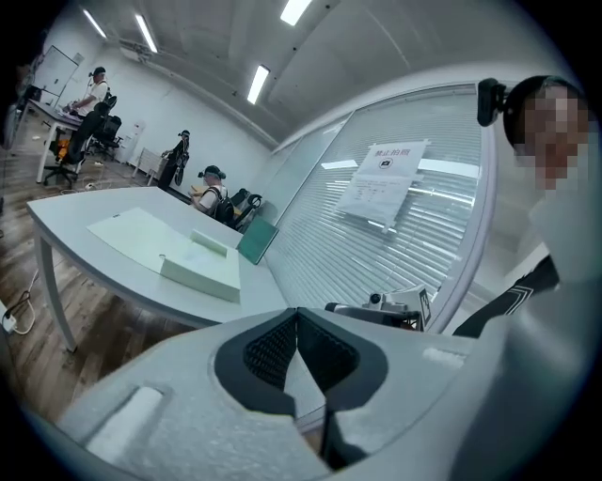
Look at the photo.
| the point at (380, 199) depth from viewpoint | 53.4 cm |
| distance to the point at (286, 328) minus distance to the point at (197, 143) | -298.8 cm |
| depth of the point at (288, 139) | 301.6 cm |
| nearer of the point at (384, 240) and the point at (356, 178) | the point at (384, 240) |
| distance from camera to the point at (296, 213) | 103.4 cm |
